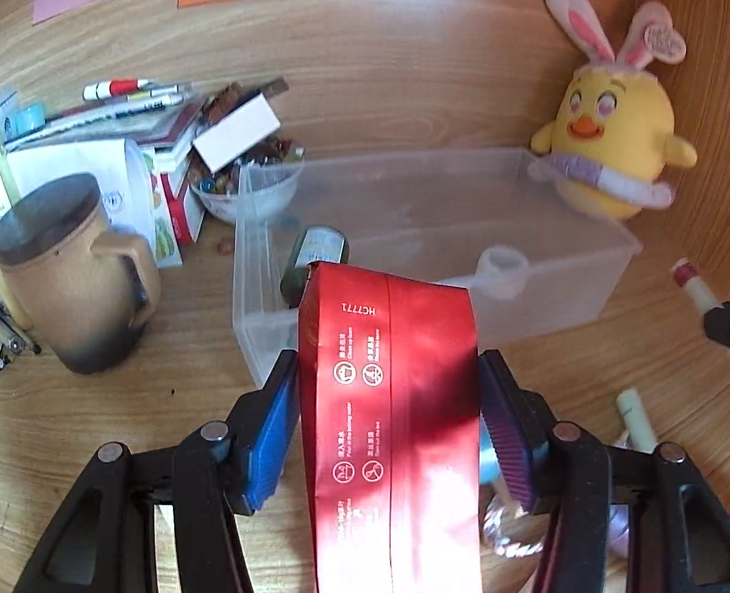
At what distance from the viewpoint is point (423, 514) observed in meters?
0.091

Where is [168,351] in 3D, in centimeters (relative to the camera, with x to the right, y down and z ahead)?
(-14.0, 4.1, 24.0)

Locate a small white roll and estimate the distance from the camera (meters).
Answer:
(505, 272), 0.186 meters

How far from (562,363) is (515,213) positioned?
0.577 feet

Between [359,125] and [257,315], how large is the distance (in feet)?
0.930

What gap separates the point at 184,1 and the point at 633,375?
0.496m

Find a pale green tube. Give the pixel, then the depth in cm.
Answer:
[640,419], 17.8 cm

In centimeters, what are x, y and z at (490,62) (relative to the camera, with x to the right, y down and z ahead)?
(13.6, -25.7, 34.0)

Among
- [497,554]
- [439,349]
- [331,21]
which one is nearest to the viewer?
[439,349]

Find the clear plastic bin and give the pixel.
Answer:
(576, 291)

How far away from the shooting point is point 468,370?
0.110 meters

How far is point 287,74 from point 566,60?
0.332m

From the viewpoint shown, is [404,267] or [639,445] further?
[404,267]

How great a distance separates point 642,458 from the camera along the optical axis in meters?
0.064

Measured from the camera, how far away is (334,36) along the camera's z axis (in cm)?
30.1

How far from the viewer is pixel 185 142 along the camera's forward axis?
0.273 metres

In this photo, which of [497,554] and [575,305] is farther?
[575,305]

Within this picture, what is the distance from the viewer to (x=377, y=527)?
0.088 metres

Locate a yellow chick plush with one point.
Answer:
(612, 150)

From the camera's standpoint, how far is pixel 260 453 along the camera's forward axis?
0.076m

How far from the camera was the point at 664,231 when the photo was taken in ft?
1.150

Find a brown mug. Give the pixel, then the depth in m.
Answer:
(74, 272), 0.170 m

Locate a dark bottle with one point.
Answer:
(310, 255)
